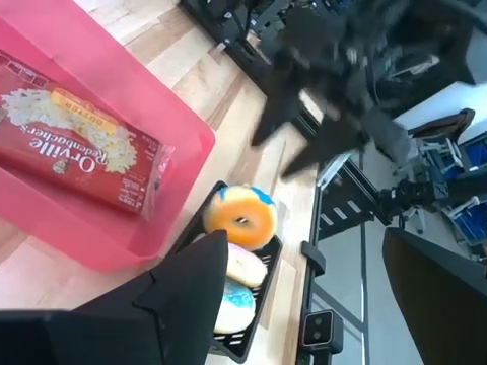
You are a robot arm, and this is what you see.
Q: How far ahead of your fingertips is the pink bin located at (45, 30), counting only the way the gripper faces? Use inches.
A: 10.2 inches
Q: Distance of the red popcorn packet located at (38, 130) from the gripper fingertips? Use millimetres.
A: 284 millimetres
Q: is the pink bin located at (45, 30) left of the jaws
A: yes
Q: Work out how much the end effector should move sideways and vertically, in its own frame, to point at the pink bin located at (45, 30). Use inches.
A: left: 9.7 inches and up: 3.5 inches
